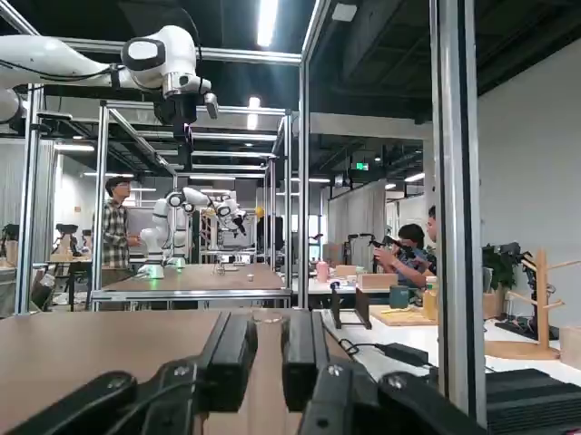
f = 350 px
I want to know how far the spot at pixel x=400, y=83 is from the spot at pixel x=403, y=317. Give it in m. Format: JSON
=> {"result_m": 4.21}
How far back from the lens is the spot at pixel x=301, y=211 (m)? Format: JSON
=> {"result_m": 1.68}
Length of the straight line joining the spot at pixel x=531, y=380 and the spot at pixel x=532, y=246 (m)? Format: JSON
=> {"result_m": 3.97}
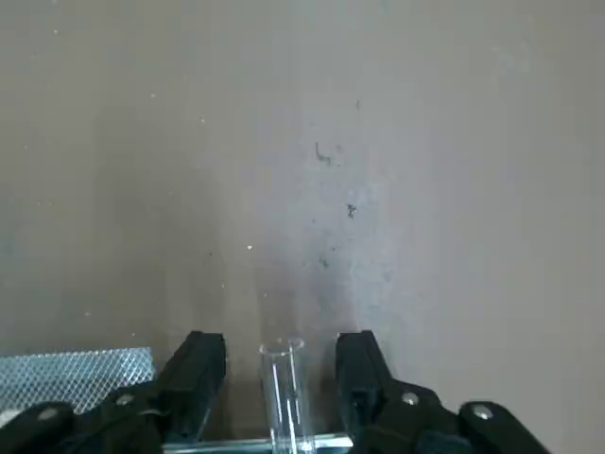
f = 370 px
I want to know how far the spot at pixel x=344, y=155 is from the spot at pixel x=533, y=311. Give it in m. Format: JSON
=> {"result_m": 0.13}
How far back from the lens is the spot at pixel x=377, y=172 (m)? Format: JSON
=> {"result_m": 0.20}
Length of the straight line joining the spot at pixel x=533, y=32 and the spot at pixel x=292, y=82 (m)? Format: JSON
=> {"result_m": 0.15}
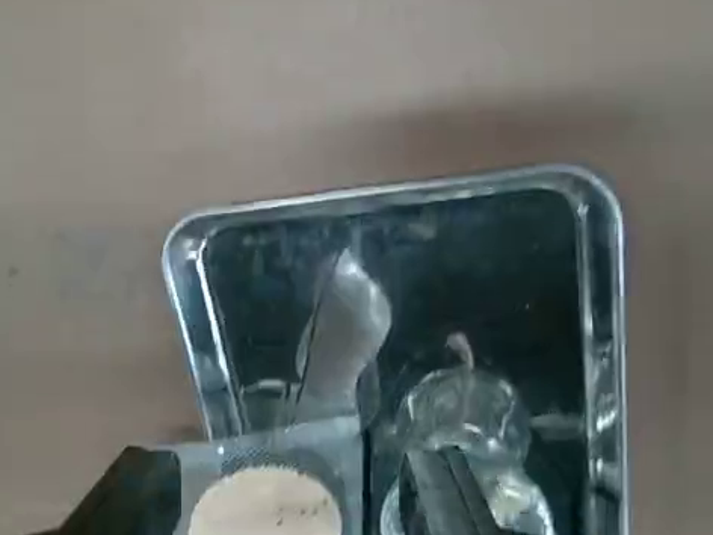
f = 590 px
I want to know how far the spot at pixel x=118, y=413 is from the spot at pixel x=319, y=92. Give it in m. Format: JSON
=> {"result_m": 0.22}
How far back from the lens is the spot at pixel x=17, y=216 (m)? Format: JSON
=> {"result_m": 0.30}
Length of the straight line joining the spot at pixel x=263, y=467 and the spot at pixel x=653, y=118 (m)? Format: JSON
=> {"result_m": 0.25}
